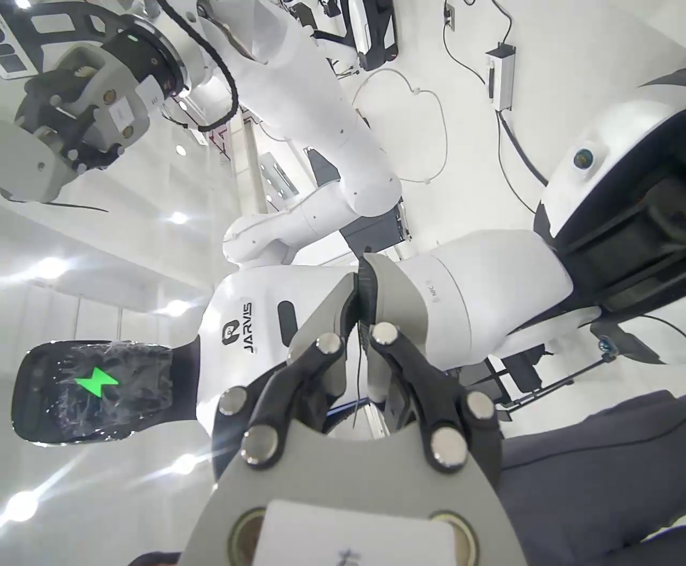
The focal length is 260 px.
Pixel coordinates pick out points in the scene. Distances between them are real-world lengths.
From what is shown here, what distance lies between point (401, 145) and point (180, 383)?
3246mm

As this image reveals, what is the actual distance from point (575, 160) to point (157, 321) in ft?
14.802

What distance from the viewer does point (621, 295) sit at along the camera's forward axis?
2.171 feet

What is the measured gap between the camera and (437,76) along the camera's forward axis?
180.0 centimetres

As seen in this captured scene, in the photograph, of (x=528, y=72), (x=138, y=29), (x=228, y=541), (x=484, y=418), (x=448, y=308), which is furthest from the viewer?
(x=528, y=72)

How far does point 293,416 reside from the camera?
65mm

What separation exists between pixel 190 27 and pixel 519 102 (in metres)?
1.482

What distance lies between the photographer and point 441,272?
1.386 ft

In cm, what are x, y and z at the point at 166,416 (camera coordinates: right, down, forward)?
(-31.1, 24.3, 39.5)

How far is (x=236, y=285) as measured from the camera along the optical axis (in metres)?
0.397

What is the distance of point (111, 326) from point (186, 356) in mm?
3677

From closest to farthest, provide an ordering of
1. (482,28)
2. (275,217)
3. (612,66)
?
(275,217)
(612,66)
(482,28)

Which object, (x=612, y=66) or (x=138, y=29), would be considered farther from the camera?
(x=612, y=66)

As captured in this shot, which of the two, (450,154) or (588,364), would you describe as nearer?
(588,364)

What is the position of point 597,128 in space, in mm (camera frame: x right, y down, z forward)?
(547, -317, 555)

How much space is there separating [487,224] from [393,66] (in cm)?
183.9

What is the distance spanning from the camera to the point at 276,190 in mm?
6364

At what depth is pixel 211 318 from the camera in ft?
1.261

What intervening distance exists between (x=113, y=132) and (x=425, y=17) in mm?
2255

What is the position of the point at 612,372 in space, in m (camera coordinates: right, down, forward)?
(1.232, 0.499, 1.174)

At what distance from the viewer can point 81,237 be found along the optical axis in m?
2.834

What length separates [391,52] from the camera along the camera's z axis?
2174 mm
